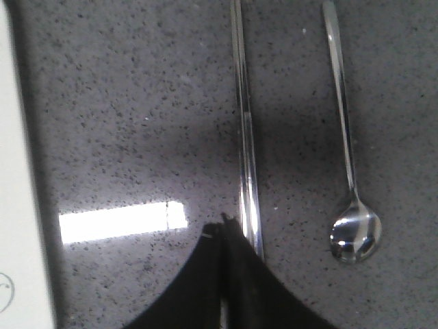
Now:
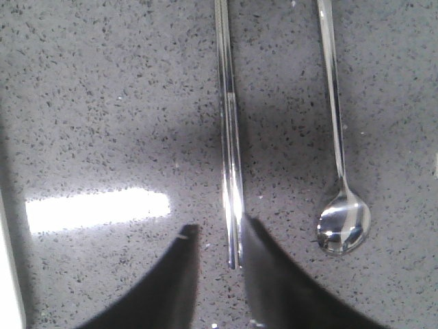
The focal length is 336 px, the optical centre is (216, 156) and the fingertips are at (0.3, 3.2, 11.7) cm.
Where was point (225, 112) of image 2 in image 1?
[242, 130]
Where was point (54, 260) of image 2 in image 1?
[84, 266]
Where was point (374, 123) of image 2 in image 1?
[383, 137]
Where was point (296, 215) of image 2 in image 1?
[310, 225]
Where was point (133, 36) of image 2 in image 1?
[158, 64]
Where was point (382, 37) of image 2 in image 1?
[388, 58]
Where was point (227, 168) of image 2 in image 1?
[244, 181]
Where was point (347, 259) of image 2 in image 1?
[360, 268]
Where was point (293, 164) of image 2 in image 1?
[306, 177]
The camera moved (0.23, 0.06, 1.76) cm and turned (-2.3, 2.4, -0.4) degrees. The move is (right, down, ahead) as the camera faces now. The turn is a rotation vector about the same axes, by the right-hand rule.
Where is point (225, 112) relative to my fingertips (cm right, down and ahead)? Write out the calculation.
Same point in image 1: (242, 130)
Lens distortion: small
With the camera's turn undone = (242, 130) rotated by (2.3, -2.4, 0.4) degrees = (228, 117)
Disparity in y = 117 − 112 = 5 px, too small to triangulate
Depth by eye ≈ 21.4 cm
Right of the camera = (x − centre x) × depth ÷ focal length = (225 − 216) × 21.4 ÷ 336 = 0.6 cm
Down from the camera = (y − centre y) × depth ÷ focal length = (112 − 156) × 21.4 ÷ 336 = -2.8 cm
Offset = (right, down, depth) − fingertips = (0.6, -2.8, 21.4) − (0.3, 3.2, 11.7) = (0.3, -6.0, 9.7) cm
Is that point where the fingertips would close? no
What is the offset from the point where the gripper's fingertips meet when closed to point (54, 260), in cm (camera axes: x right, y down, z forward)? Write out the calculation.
Same point in image 1: (84, 266)
Lens distortion: small, but the shift is too small to rely on once the turn is undone
Depth by eye ≈ 21.5 cm
Right of the camera ≈ -10.3 cm
Down from the camera ≈ 6.5 cm
Offset = (right, down, depth) − fingertips = (-10.3, 6.5, 21.5) − (0.3, 3.2, 11.7) = (-10.6, 3.3, 9.8) cm
Is that point where the fingertips would close? no
